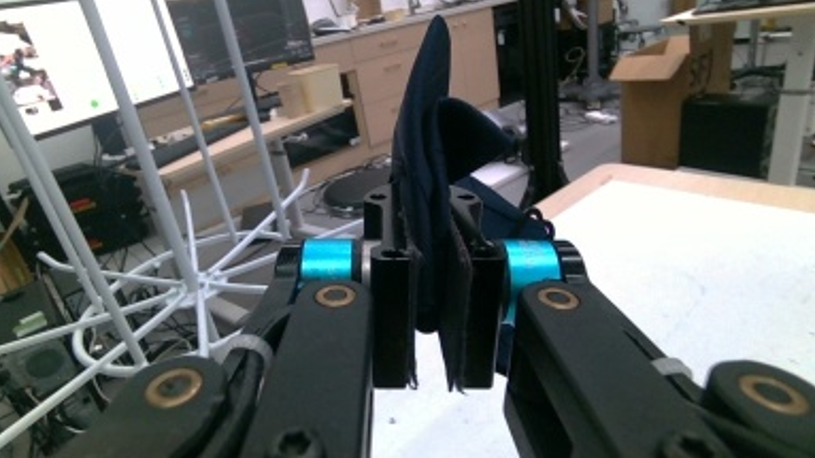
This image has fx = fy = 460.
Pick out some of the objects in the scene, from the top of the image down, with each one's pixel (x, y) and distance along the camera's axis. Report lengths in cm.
1. wooden cabinet: [473, 43]; 335.8 cm
2. wooden cabinet: [339, 54]; 274.9 cm
3. wooden cabinet: [384, 60]; 294.2 cm
4. cardboard box: [656, 79]; 195.5 cm
5. cardboard box: [320, 84]; 167.8 cm
6. cardboard box: [292, 96]; 160.5 cm
7. black computer tower: [720, 133]; 187.2 cm

